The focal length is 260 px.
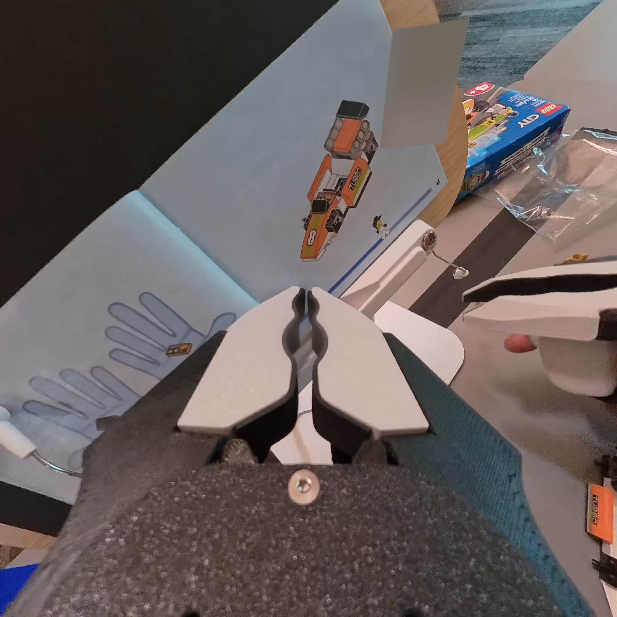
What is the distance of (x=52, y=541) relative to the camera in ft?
0.44

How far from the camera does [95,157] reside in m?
0.09

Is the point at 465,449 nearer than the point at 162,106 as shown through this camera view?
Yes

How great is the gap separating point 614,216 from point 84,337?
469mm

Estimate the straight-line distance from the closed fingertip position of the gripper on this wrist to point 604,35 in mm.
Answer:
684

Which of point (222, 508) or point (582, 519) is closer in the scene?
point (222, 508)

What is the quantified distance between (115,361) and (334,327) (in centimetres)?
10.0

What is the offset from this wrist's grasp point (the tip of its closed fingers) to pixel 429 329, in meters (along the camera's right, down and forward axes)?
(0.139, 0.033, 0.149)

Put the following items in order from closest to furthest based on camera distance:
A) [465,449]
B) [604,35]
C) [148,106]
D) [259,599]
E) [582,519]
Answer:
[259,599]
[465,449]
[148,106]
[582,519]
[604,35]

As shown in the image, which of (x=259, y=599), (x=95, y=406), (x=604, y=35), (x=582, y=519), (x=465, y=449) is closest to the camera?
(x=259, y=599)

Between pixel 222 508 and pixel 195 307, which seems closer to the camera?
pixel 222 508

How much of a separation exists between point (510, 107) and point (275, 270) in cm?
43.2

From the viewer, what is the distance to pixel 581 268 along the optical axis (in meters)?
0.16

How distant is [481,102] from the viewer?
1.205 feet

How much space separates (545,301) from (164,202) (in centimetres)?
18.9

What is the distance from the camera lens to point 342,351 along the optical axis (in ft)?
0.28

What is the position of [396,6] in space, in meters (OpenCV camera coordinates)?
(0.039, -0.136, 0.116)

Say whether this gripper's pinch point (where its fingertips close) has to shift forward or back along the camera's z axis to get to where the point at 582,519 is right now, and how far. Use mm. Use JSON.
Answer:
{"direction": "forward", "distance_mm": 49}

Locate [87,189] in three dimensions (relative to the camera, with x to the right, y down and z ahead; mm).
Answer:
(-82, -44, 96)

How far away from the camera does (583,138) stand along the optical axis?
312 mm

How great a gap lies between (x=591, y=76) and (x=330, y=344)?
616mm

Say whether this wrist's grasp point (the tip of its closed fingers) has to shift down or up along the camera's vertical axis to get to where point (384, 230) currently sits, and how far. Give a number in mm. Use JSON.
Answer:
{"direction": "up", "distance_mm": 35}

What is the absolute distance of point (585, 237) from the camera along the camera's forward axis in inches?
10.98

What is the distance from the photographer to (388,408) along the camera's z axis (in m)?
0.07

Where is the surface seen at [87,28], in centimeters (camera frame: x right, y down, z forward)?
(-7.2, -9.1, 8.4)

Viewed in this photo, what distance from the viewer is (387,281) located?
14.7cm

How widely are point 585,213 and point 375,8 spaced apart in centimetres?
33.0
